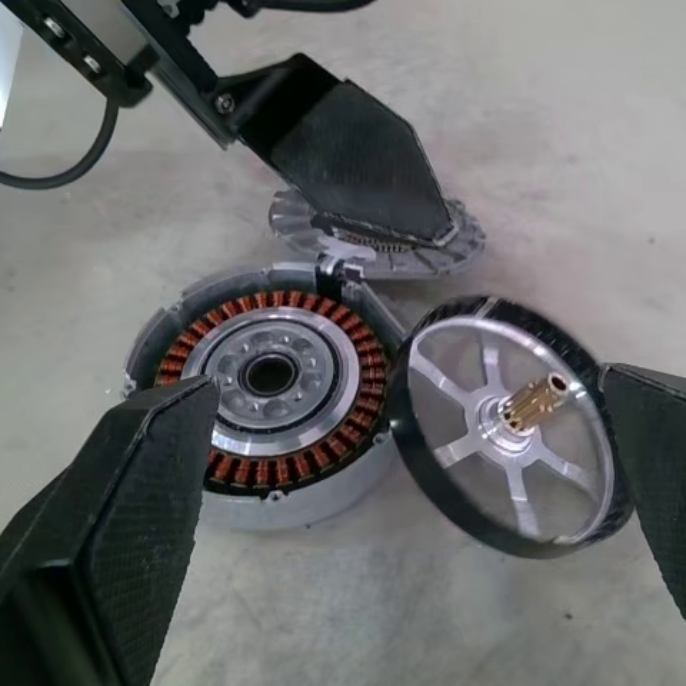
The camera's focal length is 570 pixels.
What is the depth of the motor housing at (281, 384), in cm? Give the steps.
Actual size ≈ 10.0 cm
Edge pixels: (205, 279), (362, 497)
Size in pixels = sqrt((362 - 205)^2 + (497 - 279)^2) = 269 px
Depth = focal length * actual size / size in pixels = 570 * 10.0 / 269 = 21.2 cm
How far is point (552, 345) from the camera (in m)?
0.193
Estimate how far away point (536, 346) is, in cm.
19.4
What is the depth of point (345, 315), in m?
0.208
